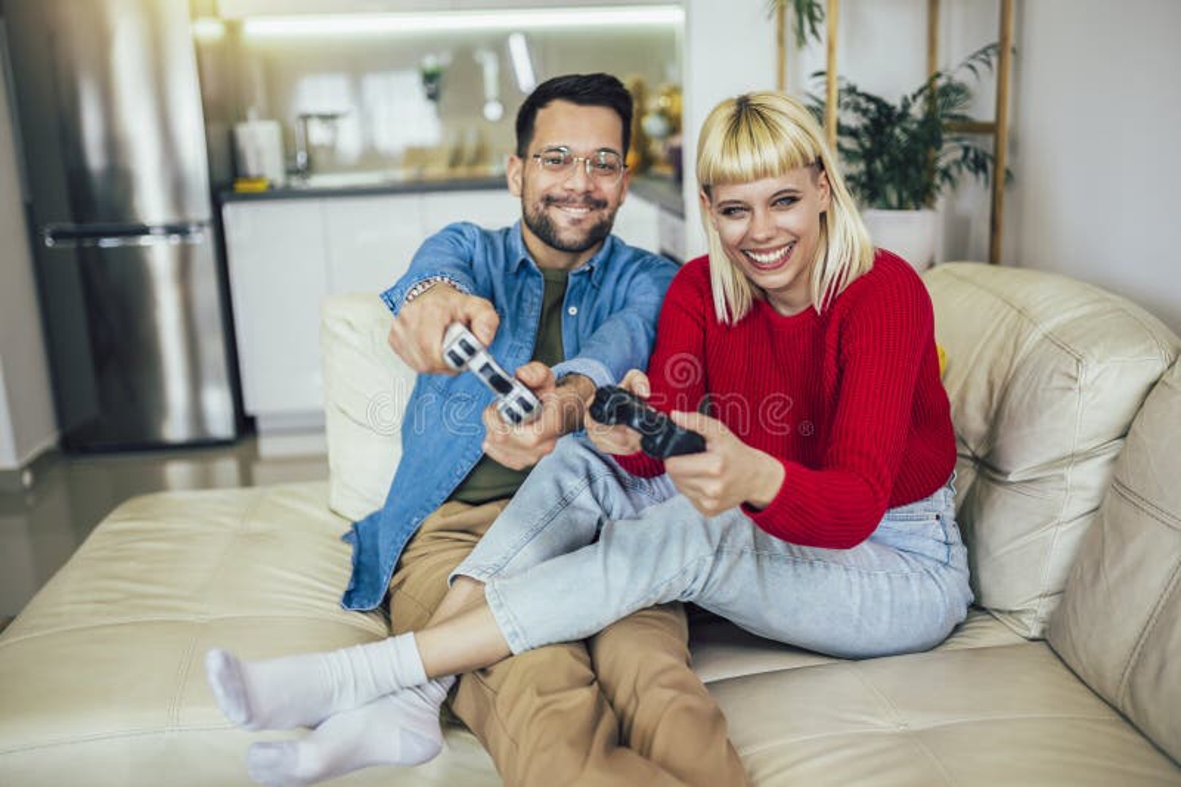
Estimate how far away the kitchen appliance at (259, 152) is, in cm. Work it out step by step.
Endpoints: (273, 119), (274, 186)
Real span ≈ 26.5 cm
Span in pixels = sqrt((274 - 273)^2 + (186 - 119)^2) = 67 px
Focal length ≈ 1050 px
Depth = focal length * real span / span in pixels = 1050 * 26.5 / 67 = 415.3 cm
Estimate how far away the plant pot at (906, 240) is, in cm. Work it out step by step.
Endpoints: (864, 222), (940, 222)
Real span ≈ 18.7 cm
Span in pixels = 940 - 864 = 76 px
Depth = focal length * real span / span in pixels = 1050 * 18.7 / 76 = 258.4 cm
